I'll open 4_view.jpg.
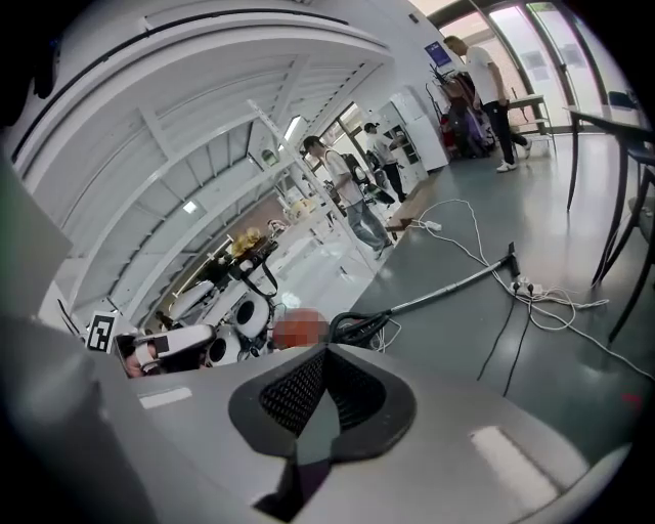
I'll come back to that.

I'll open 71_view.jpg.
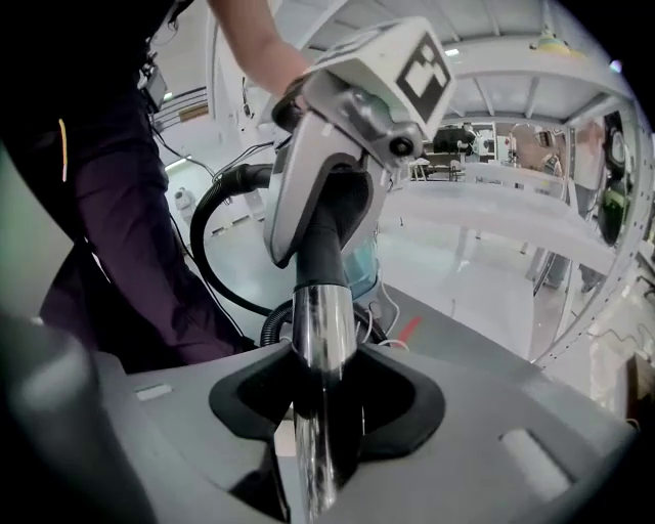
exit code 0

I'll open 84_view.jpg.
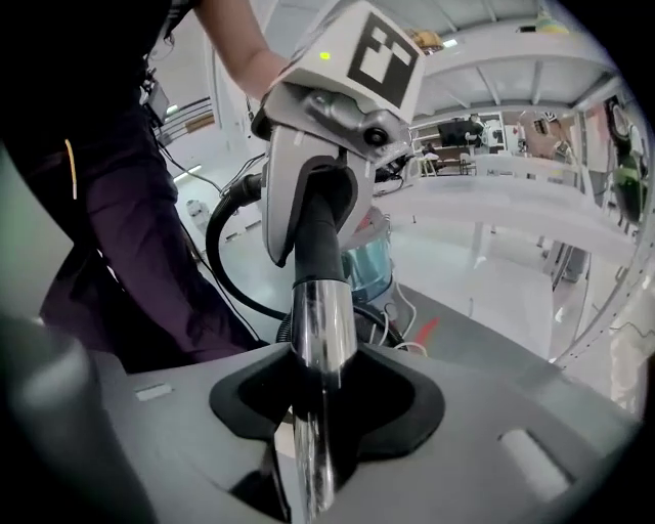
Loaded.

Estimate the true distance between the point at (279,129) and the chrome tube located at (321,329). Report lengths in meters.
~0.13m
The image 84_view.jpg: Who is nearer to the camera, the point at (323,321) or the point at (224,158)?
The point at (323,321).
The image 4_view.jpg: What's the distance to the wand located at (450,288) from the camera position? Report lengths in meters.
0.81m.
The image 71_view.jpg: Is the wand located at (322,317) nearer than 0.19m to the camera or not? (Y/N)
Y
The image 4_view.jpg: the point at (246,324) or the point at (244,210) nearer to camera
The point at (246,324) is nearer the lens.
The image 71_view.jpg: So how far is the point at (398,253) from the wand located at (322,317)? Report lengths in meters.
Estimated: 1.13m.
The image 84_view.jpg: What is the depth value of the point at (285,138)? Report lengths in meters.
The point at (285,138) sits about 0.08m away.
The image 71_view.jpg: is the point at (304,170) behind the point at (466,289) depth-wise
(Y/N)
N
